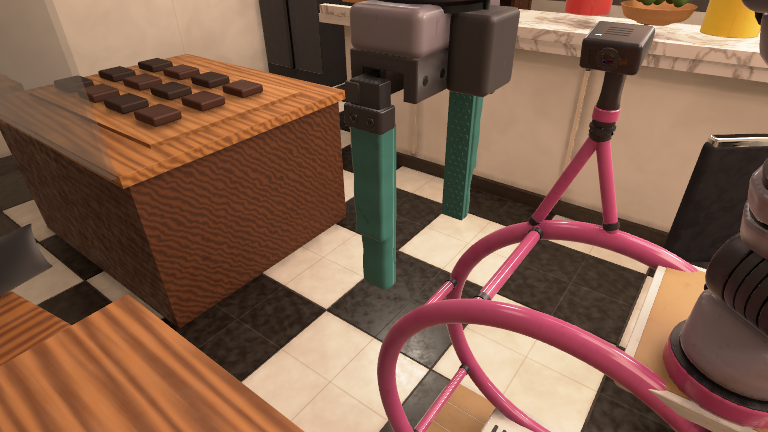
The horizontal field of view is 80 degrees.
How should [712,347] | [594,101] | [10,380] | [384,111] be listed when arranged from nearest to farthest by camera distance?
[384,111] → [712,347] → [10,380] → [594,101]

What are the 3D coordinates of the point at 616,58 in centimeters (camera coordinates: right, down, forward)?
(39.8, -26.9, 78.5)

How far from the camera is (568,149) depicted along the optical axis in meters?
2.714

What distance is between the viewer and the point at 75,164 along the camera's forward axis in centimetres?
201.3

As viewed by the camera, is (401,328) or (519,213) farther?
(519,213)

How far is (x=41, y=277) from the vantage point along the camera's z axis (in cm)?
248.5

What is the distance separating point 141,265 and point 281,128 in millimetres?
906

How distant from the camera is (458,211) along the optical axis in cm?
32.5

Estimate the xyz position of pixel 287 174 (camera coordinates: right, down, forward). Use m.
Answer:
(-0.507, -0.218, 2.410)

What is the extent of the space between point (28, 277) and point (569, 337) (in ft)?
5.392

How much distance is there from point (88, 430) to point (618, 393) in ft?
5.923

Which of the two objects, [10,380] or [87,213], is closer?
[10,380]

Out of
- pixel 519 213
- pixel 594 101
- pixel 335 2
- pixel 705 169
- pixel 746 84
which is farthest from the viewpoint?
pixel 335 2

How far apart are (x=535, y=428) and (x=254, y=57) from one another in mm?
5198

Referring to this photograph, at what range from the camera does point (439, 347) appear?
204.2cm

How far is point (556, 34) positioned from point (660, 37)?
60.6 cm

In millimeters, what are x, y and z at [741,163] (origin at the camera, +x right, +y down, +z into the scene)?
(1197, -176, 1536)

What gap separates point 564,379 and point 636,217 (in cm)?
126.4

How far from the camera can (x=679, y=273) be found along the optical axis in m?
0.924

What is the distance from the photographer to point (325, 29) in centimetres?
493.6

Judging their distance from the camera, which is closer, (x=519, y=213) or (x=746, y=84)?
(x=746, y=84)

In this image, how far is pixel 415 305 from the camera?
2.268 metres

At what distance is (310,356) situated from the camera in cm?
200.9
